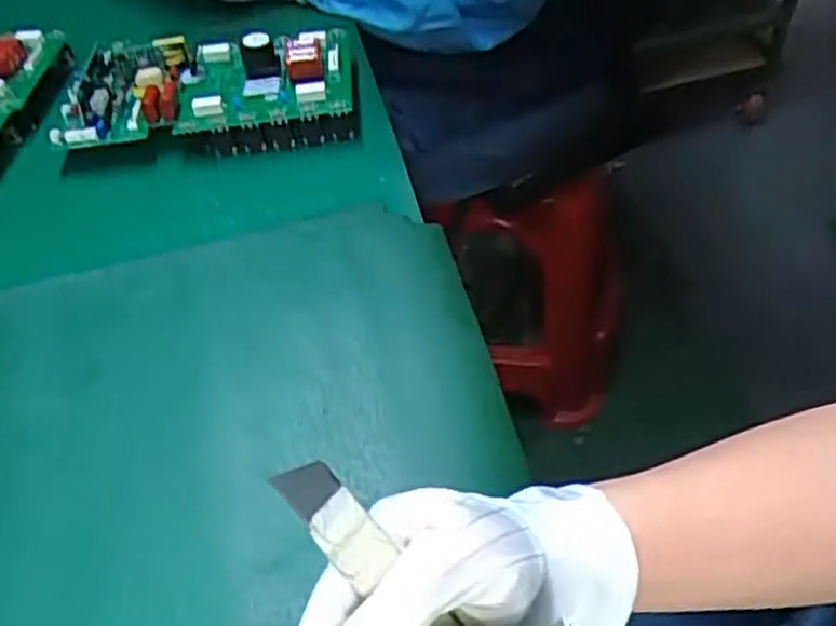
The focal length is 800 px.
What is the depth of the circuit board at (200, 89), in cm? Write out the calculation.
Endpoints: (61, 103), (353, 66)
Real size: about 22.9 cm
Size in pixels = sqrt((353 - 61)^2 + (103 - 66)^2) = 294 px
Distance = focal length * real size / size in pixels = 800 * 22.9 / 294 = 62.3 cm
